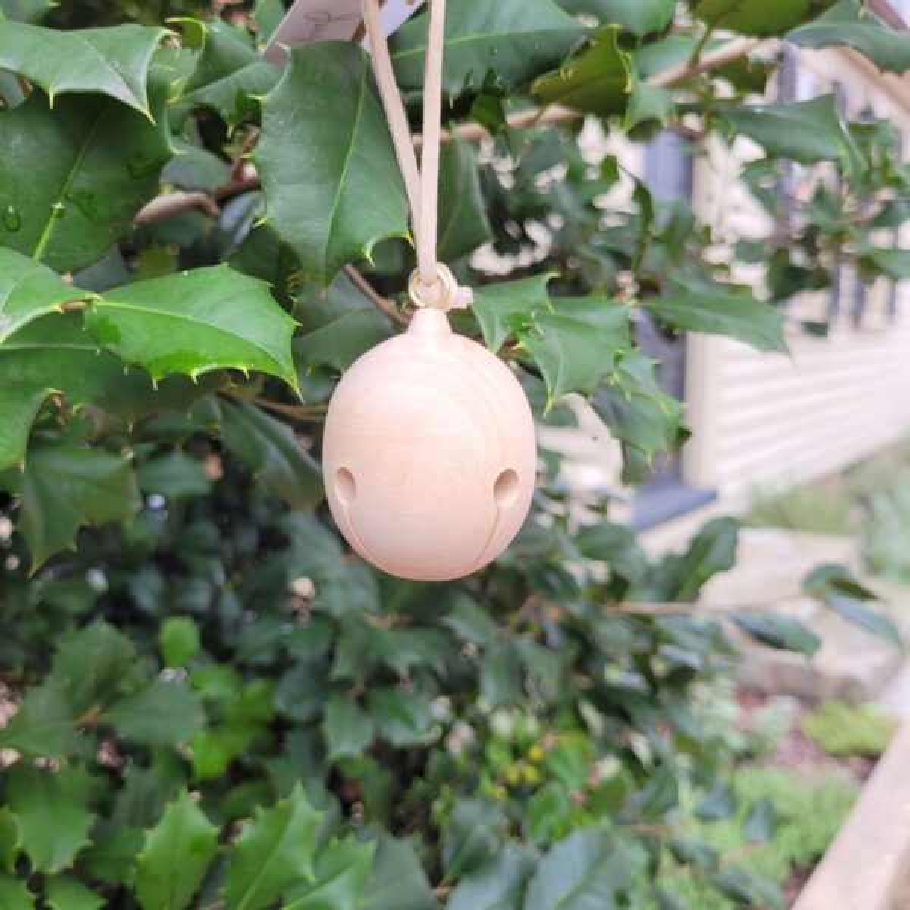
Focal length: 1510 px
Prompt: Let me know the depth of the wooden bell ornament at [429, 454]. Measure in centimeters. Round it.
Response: The depth is 35 cm.

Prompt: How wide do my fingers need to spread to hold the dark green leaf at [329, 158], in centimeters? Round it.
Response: Somewhere near 3 cm.

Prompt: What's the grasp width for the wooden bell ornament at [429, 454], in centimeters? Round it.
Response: Something like 5 cm.

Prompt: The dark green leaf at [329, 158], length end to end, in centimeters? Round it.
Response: It measures roughly 6 cm.

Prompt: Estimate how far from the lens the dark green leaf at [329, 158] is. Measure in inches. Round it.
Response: The dark green leaf at [329, 158] sits about 14 in away.

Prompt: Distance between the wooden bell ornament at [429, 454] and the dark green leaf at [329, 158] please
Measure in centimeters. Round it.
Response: It's about 8 cm.

